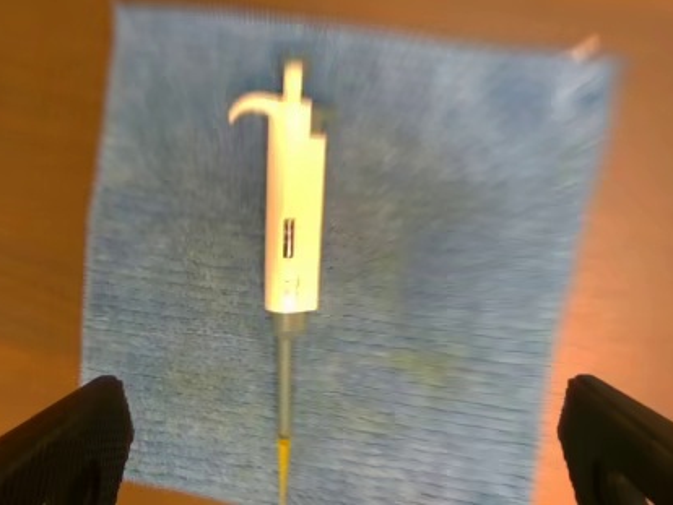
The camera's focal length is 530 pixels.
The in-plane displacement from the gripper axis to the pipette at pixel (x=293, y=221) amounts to 3.2 cm left and 5.6 cm down.
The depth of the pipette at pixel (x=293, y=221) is 28.4 cm.
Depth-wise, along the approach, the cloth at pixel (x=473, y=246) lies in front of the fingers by 19.5 cm.
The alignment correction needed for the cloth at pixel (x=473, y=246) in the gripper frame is 6.9 cm right and 7.6 cm down.
